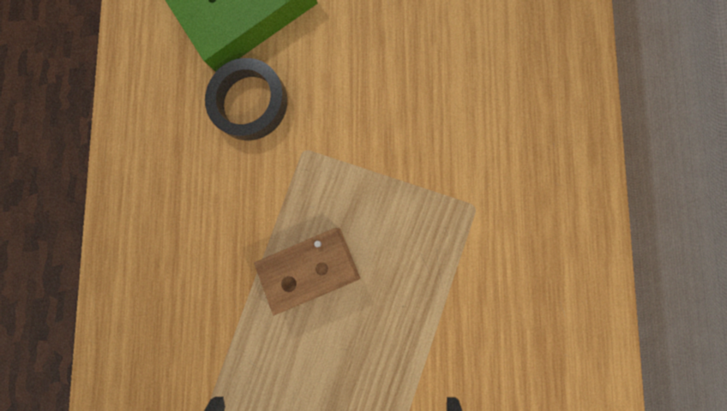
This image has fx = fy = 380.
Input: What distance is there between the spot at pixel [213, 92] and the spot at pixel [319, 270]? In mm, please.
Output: 278
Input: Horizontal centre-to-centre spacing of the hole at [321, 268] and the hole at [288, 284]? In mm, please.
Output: 45
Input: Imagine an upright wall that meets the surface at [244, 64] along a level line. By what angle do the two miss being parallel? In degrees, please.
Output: 88
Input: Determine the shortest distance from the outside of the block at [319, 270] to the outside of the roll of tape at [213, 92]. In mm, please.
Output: 158
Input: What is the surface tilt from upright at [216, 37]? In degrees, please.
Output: 90
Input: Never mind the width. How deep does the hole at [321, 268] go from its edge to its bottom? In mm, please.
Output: 6
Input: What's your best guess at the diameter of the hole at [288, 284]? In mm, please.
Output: 19
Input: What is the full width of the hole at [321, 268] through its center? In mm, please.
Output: 16
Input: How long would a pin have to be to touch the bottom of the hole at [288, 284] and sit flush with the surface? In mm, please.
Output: 13
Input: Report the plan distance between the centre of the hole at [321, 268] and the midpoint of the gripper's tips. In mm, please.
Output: 82
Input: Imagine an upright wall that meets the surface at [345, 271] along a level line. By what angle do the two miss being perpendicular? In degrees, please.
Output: 0
